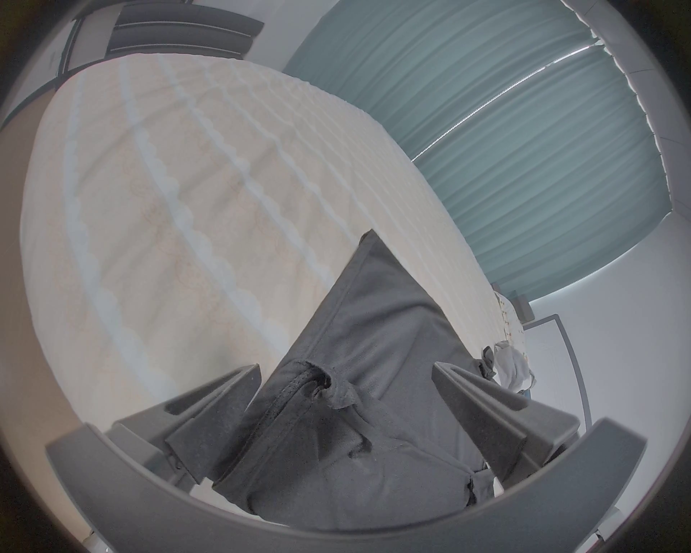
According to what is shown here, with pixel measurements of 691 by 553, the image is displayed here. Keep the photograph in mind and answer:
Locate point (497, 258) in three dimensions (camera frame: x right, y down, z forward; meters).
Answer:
(1.365, -0.162, 1.371)

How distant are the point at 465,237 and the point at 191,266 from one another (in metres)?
1.769

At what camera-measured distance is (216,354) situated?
0.321ft

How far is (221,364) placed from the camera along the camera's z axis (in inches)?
3.82

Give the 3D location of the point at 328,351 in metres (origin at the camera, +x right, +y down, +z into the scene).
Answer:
(-0.013, 0.061, 0.147)

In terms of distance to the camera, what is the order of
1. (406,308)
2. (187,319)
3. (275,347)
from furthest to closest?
1. (406,308)
2. (275,347)
3. (187,319)

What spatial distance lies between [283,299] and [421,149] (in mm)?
1593

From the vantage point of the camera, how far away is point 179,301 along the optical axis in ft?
0.306

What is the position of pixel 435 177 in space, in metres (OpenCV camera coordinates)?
(0.720, -0.779, 1.279)

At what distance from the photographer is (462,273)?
608mm

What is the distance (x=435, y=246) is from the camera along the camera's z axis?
19.31 inches

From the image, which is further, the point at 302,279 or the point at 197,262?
the point at 302,279

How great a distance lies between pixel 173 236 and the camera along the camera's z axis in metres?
0.101

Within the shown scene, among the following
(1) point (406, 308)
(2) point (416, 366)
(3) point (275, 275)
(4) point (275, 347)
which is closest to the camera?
(4) point (275, 347)

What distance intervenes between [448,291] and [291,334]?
1.333 feet

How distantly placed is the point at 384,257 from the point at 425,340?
0.422 feet

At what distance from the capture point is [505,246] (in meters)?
1.286

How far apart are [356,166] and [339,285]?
0.987 feet

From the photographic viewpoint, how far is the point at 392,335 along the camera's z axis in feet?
0.655

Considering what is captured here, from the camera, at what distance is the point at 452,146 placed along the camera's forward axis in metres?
1.096

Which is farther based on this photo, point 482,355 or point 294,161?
point 482,355

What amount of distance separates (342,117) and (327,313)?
0.653 m

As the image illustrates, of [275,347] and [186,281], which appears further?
[275,347]
